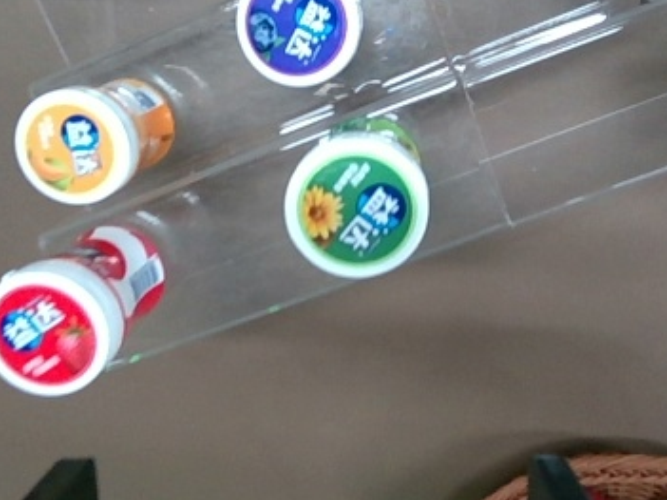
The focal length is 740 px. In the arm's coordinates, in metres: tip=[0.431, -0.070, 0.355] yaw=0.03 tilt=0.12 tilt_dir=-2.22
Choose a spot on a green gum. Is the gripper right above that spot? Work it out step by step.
Green gum: at (358, 204)
Where the gripper would land: (368, 273)
Error right in the picture ≈ -0.003 m
Error up in the picture ≈ 0.028 m
Picture right, in the arm's axes = (cos(yaw), sin(yaw)) = (cos(0.03), sin(0.03)) = (1.000, 0.030)
Picture up, in the arm's axes = (-sin(yaw), cos(yaw)) = (-0.030, 1.000)
Move = error right × picture right + error up × picture up = -0.003 × (1.000, 0.030) + 0.028 × (-0.030, 1.000) = (-0.004, 0.028) m
New position = tip + move = (0.431, -0.070) + (-0.004, 0.028) = (0.427, -0.042) m
Distance to move = √((-0.004)² + 0.028²) = 0.028 m
Lined up (within 0.02 m)? 0.028 ≥ 0.02, so no
